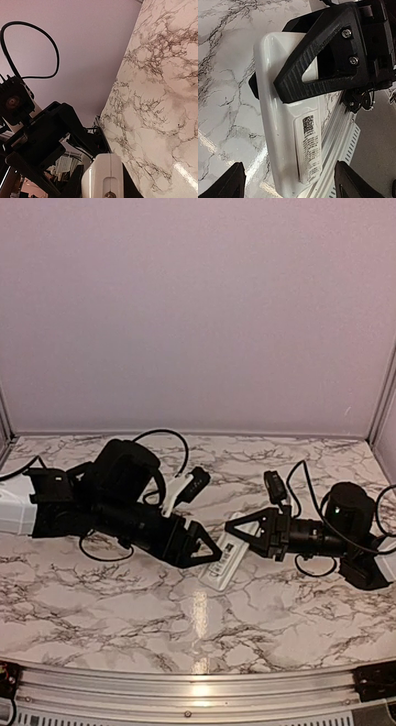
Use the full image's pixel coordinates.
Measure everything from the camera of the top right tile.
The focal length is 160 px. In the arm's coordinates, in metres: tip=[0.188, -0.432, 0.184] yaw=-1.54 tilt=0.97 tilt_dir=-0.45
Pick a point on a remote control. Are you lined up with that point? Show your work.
Remote control: pixel (275, 127)
Spot straight below the gripper: (280, 169)
Gap right in the image ≈ -0.011 m
Gap up in the image ≈ 0.028 m
Image right, in the arm's axes = (cos(yaw), sin(yaw)) = (cos(-1.54), sin(-1.54)) = (0.031, -1.000)
Image up, in the arm's axes = (-sin(yaw), cos(yaw)) = (1.000, 0.031)
Move = gap right × image right + gap up × image up = -0.011 × (0.031, -1.000) + 0.028 × (1.000, 0.031) = (0.028, 0.012) m
New position = tip + move = (0.188, -0.432) + (0.028, 0.012) = (0.216, -0.420) m
Distance to move = √(0.028² + 0.012²) = 0.030 m
Lined up (within 0.02 m)? 0.030 ≥ 0.02, so no
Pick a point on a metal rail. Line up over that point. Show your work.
Metal rail: pixel (339, 129)
Spot straight below the gripper: (280, 169)
Gap right in the image ≈ 0.265 m
Gap up in the image ≈ 0.062 m
Image right, in the arm's axes = (cos(yaw), sin(yaw)) = (cos(-1.54), sin(-1.54)) = (0.031, -1.000)
Image up, in the arm's axes = (-sin(yaw), cos(yaw)) = (1.000, 0.031)
Move = gap right × image right + gap up × image up = 0.265 × (0.031, -1.000) + 0.062 × (1.000, 0.031) = (0.070, -0.263) m
New position = tip + move = (0.188, -0.432) + (0.070, -0.263) = (0.258, -0.695) m
Distance to move = √(0.070² + (-0.263)²) = 0.272 m
Already lined up (within 0.02 m)? 0.272 ≥ 0.02, so no
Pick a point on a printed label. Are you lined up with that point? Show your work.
Printed label: pixel (309, 145)
Spot straight below the gripper: (280, 169)
Gap right in the image ≈ 0.018 m
Gap up in the image ≈ 0.016 m
Image right, in the arm's axes = (cos(yaw), sin(yaw)) = (cos(-1.54), sin(-1.54)) = (0.031, -1.000)
Image up, in the arm's axes = (-sin(yaw), cos(yaw)) = (1.000, 0.031)
Move = gap right × image right + gap up × image up = 0.018 × (0.031, -1.000) + 0.016 × (1.000, 0.031) = (0.017, -0.018) m
New position = tip + move = (0.188, -0.432) + (0.017, -0.018) = (0.205, -0.450) m
Distance to move = √(0.017² + (-0.018)²) = 0.025 m
Lined up (within 0.02 m)? 0.025 ≥ 0.02, so no
